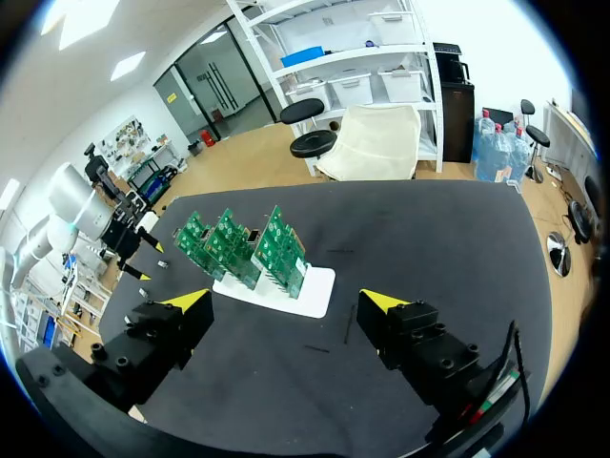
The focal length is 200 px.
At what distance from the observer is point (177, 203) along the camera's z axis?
2.419 feet

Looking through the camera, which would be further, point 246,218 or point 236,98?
point 236,98

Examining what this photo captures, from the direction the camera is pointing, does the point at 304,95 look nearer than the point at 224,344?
No

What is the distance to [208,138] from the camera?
3.82 meters

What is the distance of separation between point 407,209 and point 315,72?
5.439 ft

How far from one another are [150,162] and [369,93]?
13.175ft

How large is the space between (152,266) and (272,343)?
495 millimetres

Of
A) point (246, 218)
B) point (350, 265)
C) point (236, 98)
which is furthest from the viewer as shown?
point (236, 98)

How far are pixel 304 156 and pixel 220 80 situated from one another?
3047 mm

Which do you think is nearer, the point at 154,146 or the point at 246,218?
the point at 246,218

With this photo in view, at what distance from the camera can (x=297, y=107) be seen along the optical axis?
3.952ft

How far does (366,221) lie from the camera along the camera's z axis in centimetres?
33.7

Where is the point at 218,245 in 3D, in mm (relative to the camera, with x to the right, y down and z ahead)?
(-91, 27, 235)

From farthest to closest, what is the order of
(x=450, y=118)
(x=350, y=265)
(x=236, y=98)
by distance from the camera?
(x=236, y=98) > (x=450, y=118) > (x=350, y=265)

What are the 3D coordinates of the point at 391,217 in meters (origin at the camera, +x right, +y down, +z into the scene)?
(0.170, -0.011, 0.321)

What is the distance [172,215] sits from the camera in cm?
68.6

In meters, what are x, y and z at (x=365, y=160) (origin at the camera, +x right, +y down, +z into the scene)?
(0.421, -0.364, 1.082)

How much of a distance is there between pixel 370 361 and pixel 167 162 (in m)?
4.66

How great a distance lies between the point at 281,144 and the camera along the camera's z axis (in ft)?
8.55

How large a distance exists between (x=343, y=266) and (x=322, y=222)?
0.11 m

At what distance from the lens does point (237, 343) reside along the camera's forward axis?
27.1 cm

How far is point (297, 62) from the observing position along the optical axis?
984 mm

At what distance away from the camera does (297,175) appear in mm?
1939
